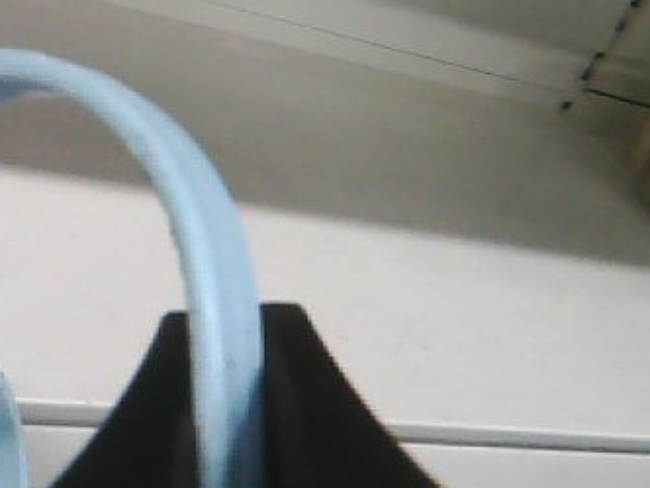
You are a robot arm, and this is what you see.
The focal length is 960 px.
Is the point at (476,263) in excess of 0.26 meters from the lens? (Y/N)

Y

